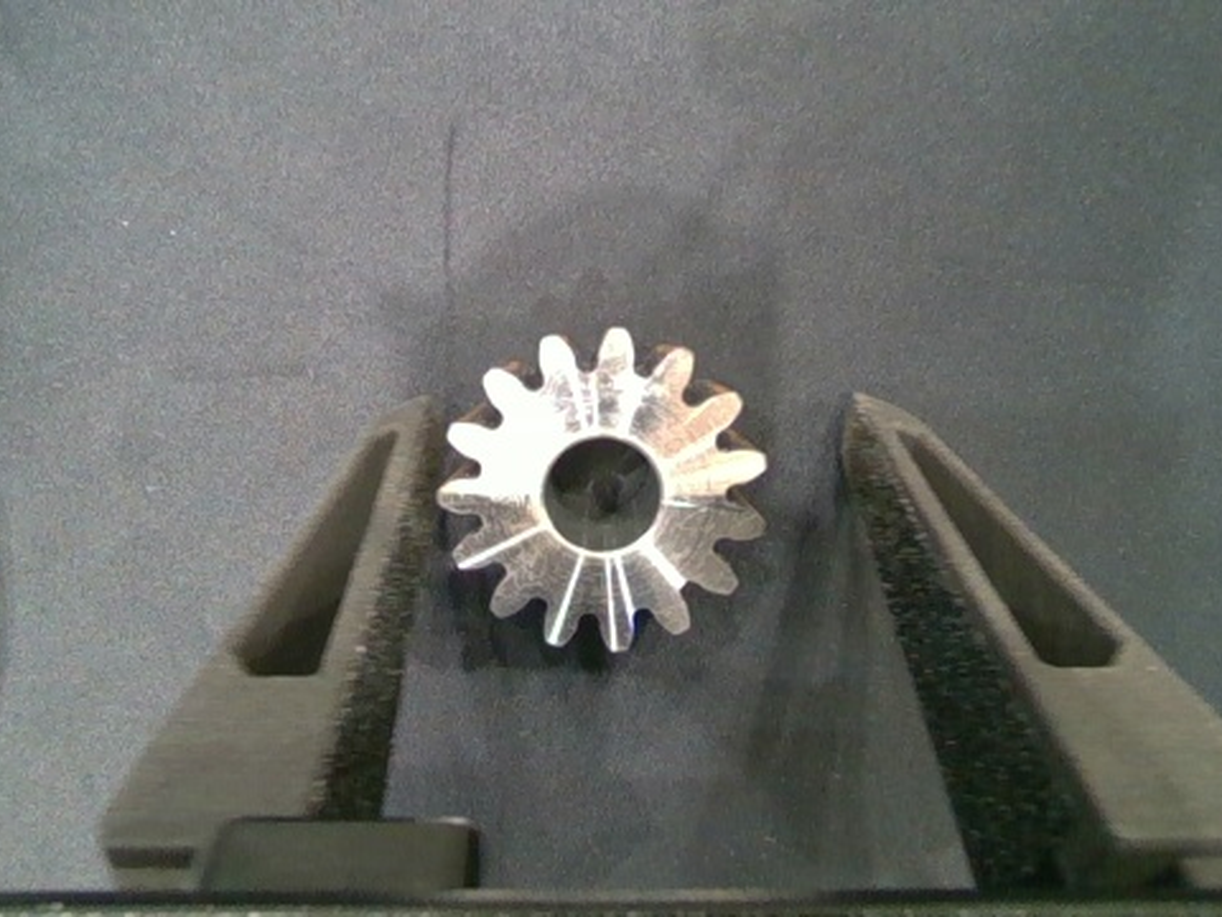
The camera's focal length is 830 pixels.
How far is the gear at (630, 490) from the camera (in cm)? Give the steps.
Physical size ≈ 3.7 cm
Edge pixels: (447, 483), (737, 495)
Size in the image = √((737 − 447)² + (495 − 483)²) = 290 px
Depth = focal length × physical size ÷ size in the image = 830 × 3.7 ÷ 290 = 10.6 cm
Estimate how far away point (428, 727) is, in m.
0.14
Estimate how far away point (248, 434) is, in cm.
13.1
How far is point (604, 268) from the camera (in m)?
0.12
